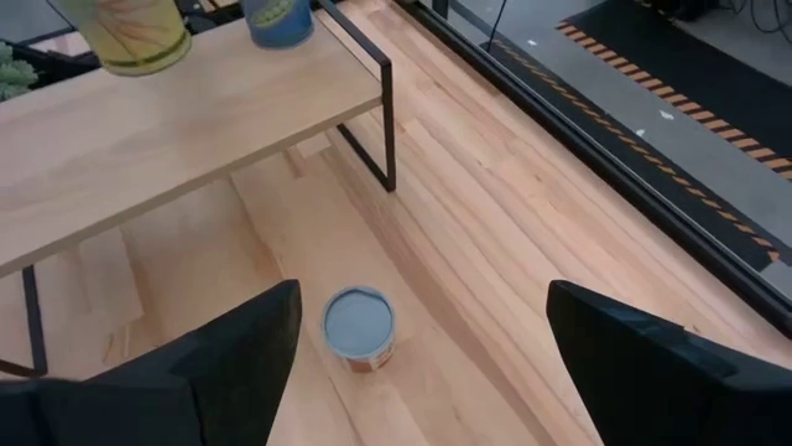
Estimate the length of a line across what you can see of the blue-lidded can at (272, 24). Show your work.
Actual span ≈ 6.3 cm
Edges: (248, 24), (312, 24)
Apparent span = 312 - 248 = 64 px
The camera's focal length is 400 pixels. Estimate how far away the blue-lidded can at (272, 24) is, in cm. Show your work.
Distance = focal length × actual span / apparent span = 400 × 6.3 / 64 = 39.4 cm
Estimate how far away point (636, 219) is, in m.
0.455
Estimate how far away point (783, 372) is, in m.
0.060
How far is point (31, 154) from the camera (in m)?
0.340
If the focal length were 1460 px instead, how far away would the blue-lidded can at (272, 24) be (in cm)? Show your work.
Distance = focal length × actual span / apparent span = 1460 × 6.3 / 64 = 143.7 cm
